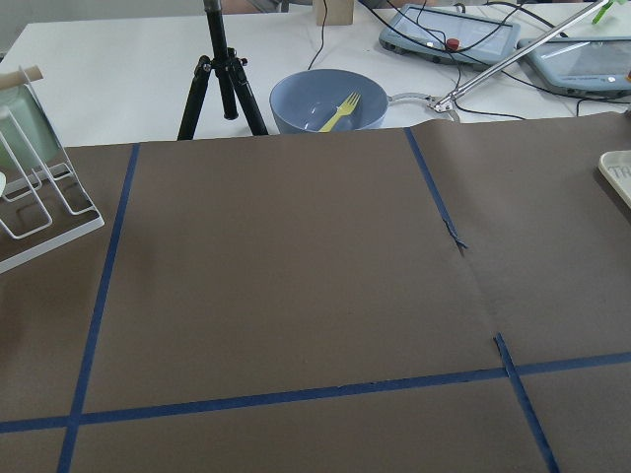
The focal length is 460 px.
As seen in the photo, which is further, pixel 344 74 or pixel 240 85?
pixel 344 74

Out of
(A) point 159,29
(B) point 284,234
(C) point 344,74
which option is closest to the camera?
(B) point 284,234

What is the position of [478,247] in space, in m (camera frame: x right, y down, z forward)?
(0.191, 0.010, 0.538)

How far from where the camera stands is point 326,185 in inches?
23.79

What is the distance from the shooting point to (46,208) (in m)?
0.561

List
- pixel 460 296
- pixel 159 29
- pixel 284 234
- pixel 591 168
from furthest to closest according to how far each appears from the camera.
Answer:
pixel 159 29 → pixel 591 168 → pixel 284 234 → pixel 460 296

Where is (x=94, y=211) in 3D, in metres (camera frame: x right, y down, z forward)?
(-0.269, -0.034, 0.556)

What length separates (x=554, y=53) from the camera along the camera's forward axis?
1.023 metres

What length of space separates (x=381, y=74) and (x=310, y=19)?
31.1 cm

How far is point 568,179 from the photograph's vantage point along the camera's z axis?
62.0cm

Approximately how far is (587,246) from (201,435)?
472 millimetres

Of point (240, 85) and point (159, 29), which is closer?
point (240, 85)

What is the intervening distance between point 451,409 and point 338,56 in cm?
85.3

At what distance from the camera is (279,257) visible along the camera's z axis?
1.714ft

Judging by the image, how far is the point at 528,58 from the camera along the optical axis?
40.14 inches

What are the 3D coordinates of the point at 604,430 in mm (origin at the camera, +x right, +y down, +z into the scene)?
(253, 168, 400)

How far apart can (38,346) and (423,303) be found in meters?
0.387

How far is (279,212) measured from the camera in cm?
57.0

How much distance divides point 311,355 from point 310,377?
0.023 meters

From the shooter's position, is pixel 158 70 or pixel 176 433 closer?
pixel 176 433

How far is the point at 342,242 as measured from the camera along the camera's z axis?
1.768 feet

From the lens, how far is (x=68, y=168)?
60.2cm

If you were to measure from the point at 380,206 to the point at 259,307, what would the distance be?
20.6 cm
